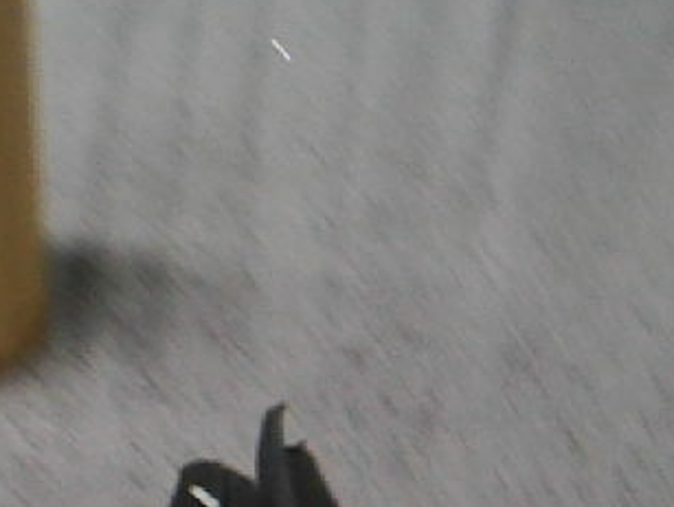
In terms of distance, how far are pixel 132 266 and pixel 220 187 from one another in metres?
0.071

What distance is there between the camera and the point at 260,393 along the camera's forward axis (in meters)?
0.322

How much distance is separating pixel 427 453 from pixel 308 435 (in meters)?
0.033

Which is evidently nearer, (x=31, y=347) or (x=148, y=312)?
(x=31, y=347)

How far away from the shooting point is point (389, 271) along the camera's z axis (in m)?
0.390

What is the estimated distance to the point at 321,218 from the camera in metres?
0.422

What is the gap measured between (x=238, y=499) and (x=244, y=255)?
29.4 cm

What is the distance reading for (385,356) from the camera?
1.126 ft

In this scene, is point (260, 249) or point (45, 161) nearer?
point (260, 249)

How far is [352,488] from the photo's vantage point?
28.9 cm

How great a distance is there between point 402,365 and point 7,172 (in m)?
0.134

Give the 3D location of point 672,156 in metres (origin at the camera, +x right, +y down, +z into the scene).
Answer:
(0.145, -0.042, 0.488)

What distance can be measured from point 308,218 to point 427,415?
126 mm

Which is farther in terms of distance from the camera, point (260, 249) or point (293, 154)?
point (293, 154)

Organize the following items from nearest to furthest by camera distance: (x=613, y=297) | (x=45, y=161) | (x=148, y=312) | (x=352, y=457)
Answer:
(x=352, y=457), (x=148, y=312), (x=613, y=297), (x=45, y=161)

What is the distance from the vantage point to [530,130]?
0.508 m

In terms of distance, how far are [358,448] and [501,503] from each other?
0.133 ft

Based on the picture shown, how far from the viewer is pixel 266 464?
11.6cm

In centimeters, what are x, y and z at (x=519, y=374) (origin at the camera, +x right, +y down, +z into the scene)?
(5.5, 3.7, 33.9)

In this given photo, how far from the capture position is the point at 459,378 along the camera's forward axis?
0.335 metres

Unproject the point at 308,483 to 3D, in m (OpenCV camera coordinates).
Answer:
(-0.003, 0.022, 0.105)

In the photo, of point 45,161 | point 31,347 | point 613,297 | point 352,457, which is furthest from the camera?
point 45,161

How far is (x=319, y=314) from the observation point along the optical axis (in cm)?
36.1
